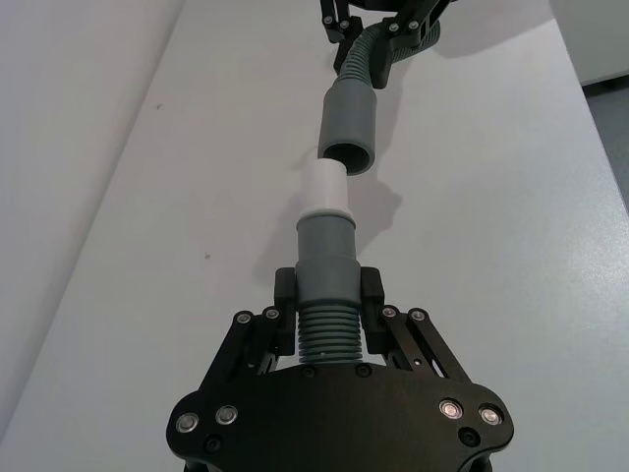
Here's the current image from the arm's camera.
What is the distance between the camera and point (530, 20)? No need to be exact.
17 inches

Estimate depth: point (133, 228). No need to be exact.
17 inches

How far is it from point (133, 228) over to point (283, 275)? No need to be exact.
13 inches

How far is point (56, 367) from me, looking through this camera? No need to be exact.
13 inches

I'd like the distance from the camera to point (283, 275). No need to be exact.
6 inches

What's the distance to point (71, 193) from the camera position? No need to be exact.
19 inches

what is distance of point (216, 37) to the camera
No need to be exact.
27 inches

